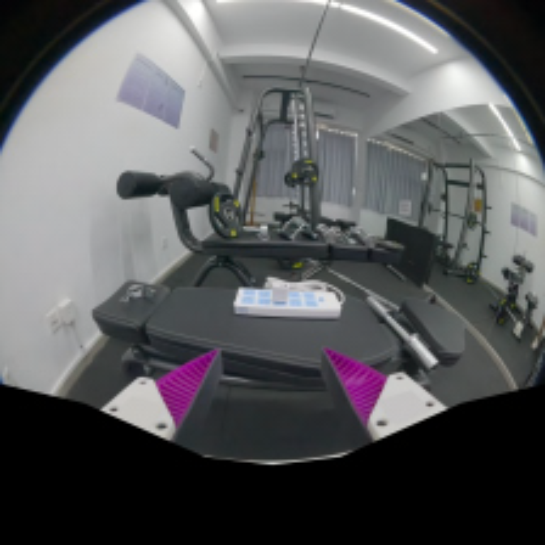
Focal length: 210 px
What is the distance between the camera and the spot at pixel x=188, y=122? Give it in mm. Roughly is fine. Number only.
1714

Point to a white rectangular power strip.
x=288, y=300

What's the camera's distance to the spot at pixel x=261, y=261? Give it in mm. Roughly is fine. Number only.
2636

